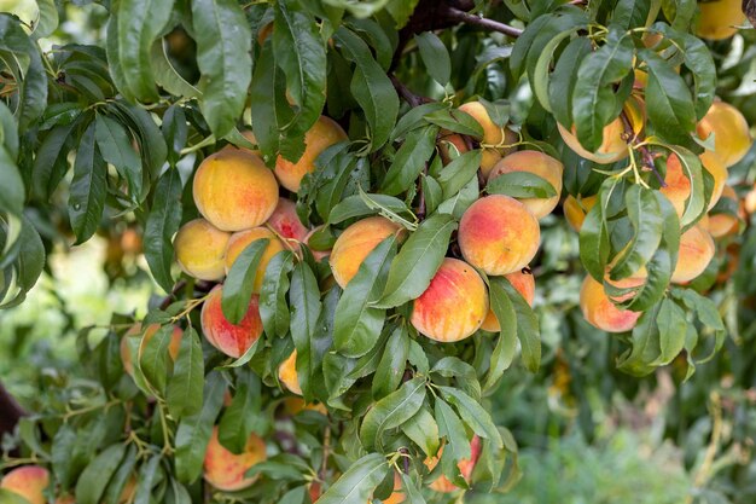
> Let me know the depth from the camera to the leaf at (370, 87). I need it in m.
1.060
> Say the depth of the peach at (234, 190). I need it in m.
1.131
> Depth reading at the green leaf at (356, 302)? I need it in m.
1.000
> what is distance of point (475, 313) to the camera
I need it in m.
1.033
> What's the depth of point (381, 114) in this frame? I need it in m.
1.056
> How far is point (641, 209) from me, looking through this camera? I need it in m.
0.965
